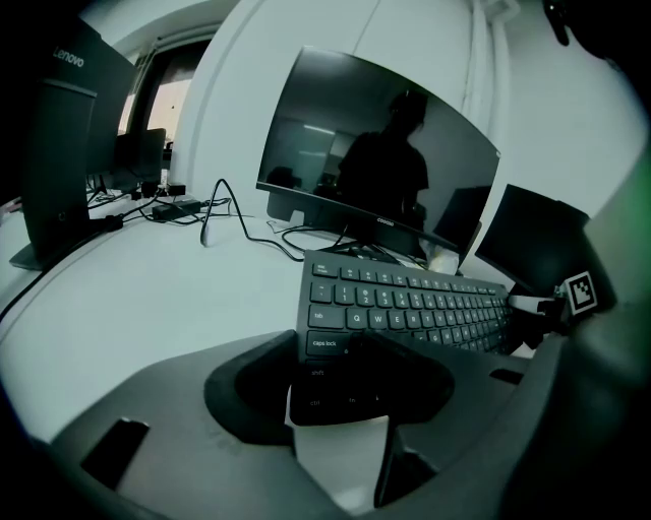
I want to know how far the spot at pixel 270,300 is from the spot at pixel 348,305.
Options: 0.118 m | 0.056 m
=> 0.118 m
Which sits further from the lens, the spot at pixel 191,302 or the spot at pixel 320,283?
Options: the spot at pixel 191,302 | the spot at pixel 320,283
=> the spot at pixel 191,302
Depth of the spot at pixel 348,305 from the viewer?
Options: 0.219 m | 0.053 m | 0.108 m | 0.026 m
=> 0.108 m
Depth check: which is nearer the camera, the spot at pixel 386,322 or the spot at pixel 190,278?
Options: the spot at pixel 386,322 | the spot at pixel 190,278
=> the spot at pixel 386,322
The spot at pixel 270,300 or the spot at pixel 251,270, farther from camera?
Options: the spot at pixel 251,270 | the spot at pixel 270,300
=> the spot at pixel 251,270
